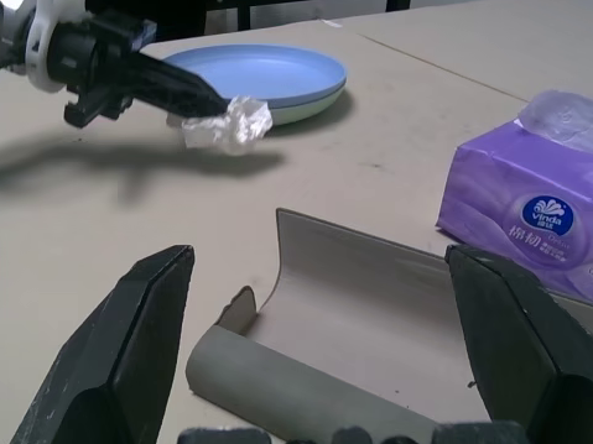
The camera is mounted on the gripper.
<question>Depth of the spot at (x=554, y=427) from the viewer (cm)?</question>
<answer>8.4cm</answer>
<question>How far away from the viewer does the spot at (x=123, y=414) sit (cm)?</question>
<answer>7.7cm</answer>
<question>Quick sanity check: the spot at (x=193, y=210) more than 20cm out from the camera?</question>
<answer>yes</answer>
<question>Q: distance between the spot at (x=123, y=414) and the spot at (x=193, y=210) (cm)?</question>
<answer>26.7cm</answer>
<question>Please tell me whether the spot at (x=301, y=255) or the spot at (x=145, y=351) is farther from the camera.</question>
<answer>the spot at (x=301, y=255)</answer>
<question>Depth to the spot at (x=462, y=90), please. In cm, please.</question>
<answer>55.5cm</answer>
